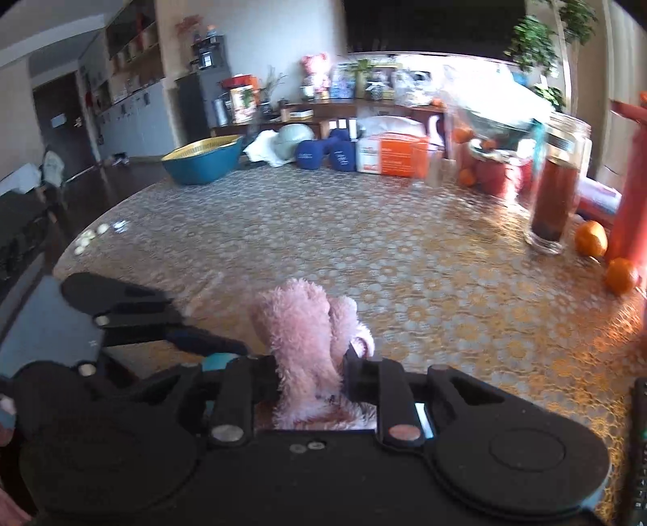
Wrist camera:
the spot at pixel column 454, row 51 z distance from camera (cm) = 125.3
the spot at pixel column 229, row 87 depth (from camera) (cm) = 218.2
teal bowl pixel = column 202, row 158
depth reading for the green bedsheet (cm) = can't see any green bedsheet
